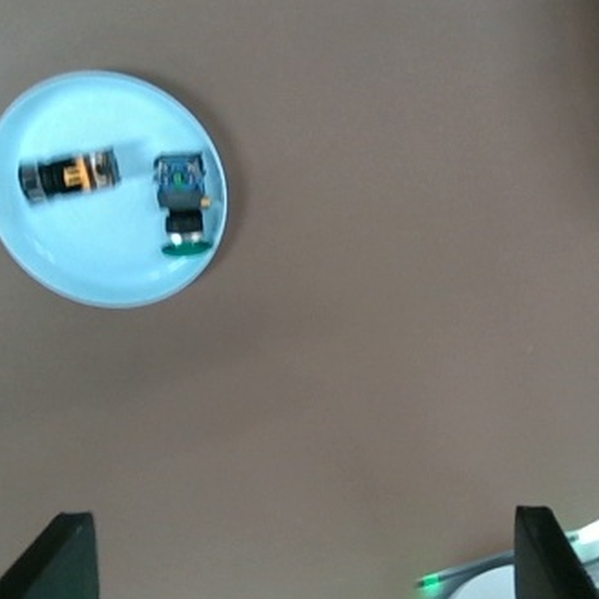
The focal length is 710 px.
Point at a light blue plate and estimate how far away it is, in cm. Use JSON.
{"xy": [90, 247], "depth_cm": 57.5}
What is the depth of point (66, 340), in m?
0.60
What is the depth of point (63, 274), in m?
0.58
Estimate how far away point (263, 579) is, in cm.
69.5
